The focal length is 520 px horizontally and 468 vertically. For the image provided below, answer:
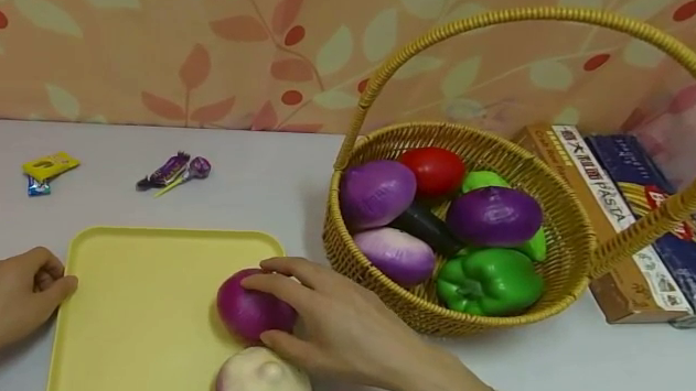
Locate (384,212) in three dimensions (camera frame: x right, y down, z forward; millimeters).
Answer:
(31, 18, 492)

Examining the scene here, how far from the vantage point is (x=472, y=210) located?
544 millimetres

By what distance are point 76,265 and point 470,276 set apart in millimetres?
369

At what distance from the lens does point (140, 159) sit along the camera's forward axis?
557mm

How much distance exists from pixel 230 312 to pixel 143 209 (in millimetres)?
170

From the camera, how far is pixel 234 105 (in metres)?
0.60

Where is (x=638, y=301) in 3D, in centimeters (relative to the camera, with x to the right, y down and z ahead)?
(28.0, 12.1, 59.8)

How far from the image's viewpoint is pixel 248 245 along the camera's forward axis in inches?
20.12

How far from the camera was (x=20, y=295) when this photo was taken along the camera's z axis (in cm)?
35.8

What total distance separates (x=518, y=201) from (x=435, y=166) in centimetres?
9.6

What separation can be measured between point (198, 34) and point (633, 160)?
54.3 cm

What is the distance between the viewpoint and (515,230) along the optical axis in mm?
536

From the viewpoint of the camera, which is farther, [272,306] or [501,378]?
[501,378]

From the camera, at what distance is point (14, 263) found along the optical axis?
382mm

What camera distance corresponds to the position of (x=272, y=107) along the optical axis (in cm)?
61.3

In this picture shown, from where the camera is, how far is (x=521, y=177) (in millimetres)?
628

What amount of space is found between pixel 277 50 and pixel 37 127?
11.52 inches

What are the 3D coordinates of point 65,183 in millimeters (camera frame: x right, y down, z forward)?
(-299, -18, 508)

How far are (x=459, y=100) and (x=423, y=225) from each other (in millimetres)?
191

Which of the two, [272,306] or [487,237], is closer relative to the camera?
[272,306]
